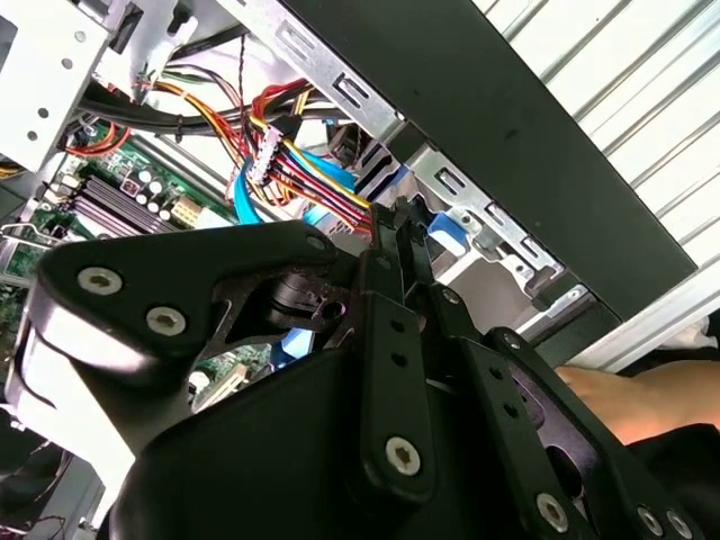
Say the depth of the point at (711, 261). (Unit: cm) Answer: 38.7 cm
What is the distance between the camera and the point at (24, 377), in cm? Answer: 7.4 cm
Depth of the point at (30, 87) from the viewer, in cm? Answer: 14.2 cm
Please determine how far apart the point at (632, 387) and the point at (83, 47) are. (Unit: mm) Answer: 515 mm
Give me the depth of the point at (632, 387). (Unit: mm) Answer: 447 mm
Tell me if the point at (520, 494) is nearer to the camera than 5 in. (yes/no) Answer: yes
